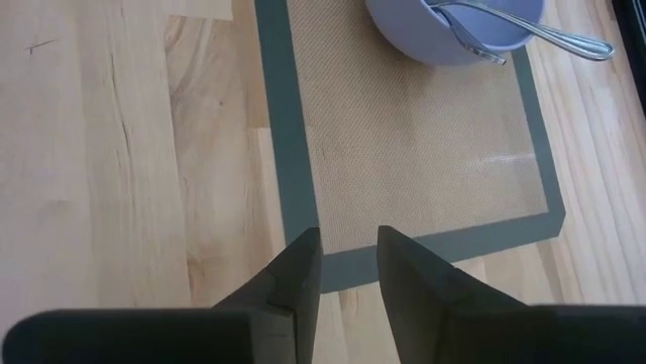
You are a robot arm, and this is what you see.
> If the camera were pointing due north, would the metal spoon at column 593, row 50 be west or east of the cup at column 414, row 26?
east
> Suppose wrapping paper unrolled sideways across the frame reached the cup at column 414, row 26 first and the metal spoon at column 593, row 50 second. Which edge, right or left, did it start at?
left
